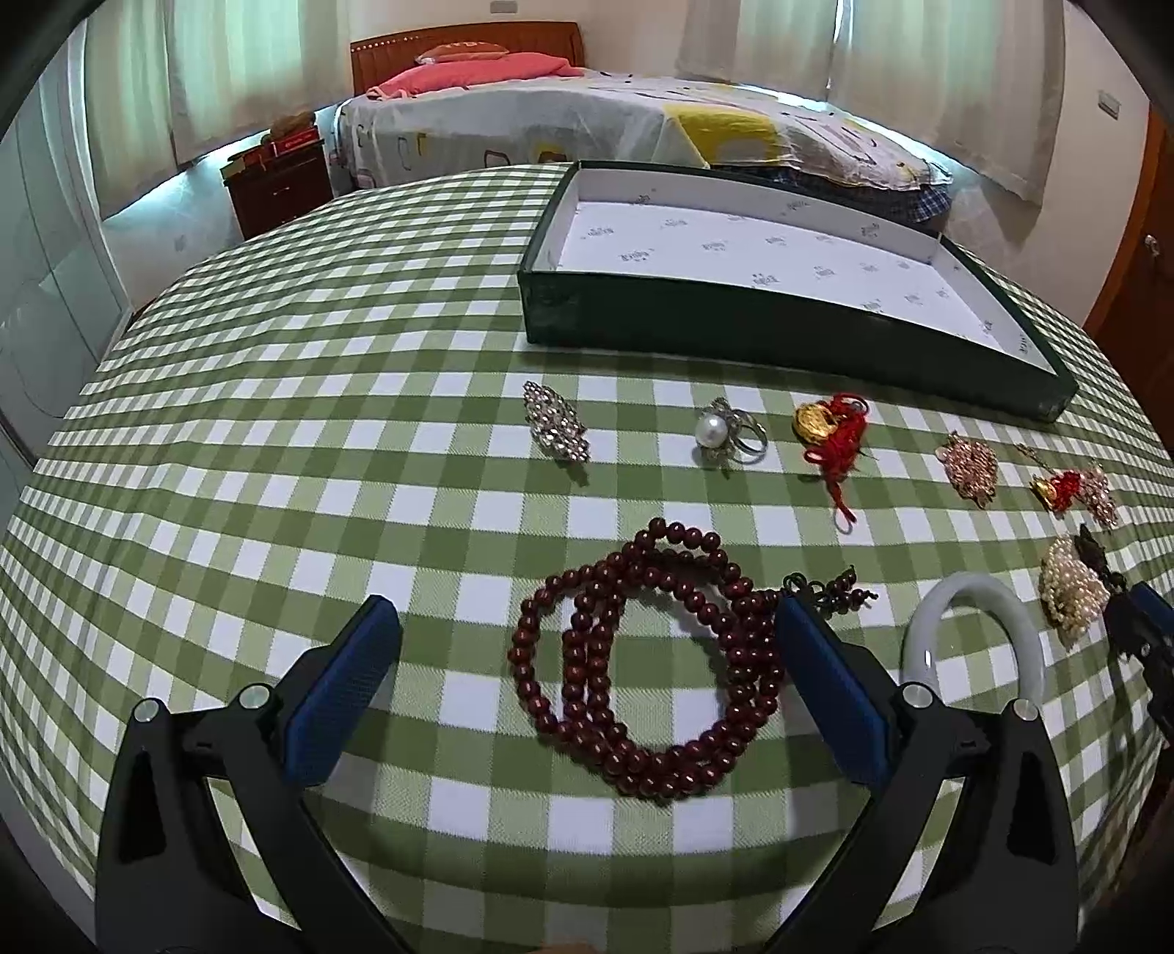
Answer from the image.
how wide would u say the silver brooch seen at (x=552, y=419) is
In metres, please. 0.017 m
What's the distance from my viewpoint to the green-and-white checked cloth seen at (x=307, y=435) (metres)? 0.156 m
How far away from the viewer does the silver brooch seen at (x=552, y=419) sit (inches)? 5.9 in
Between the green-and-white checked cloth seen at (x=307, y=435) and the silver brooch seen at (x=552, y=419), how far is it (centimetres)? 10.1 cm
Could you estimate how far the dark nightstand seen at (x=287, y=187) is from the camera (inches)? 51.6 in
